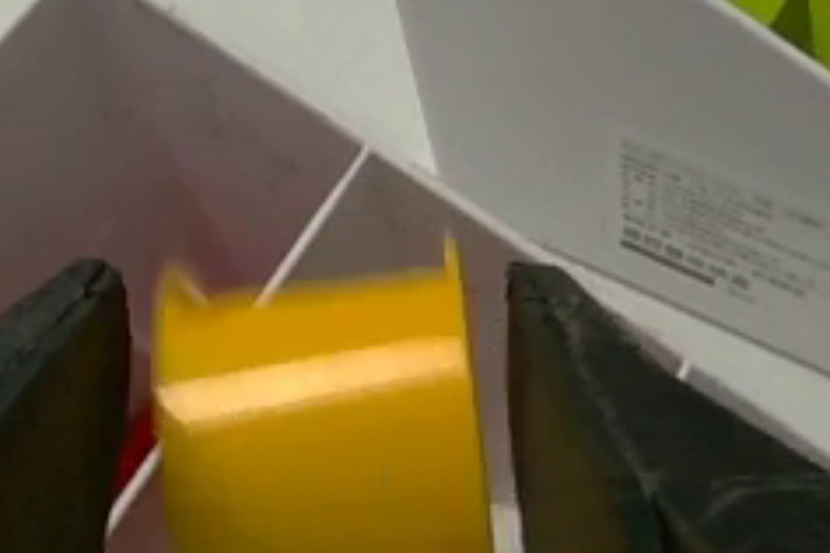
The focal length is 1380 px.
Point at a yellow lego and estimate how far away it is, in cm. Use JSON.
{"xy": [313, 407], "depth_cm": 13.0}
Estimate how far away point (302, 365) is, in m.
0.13
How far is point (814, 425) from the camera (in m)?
0.28
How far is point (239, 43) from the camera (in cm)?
37.1
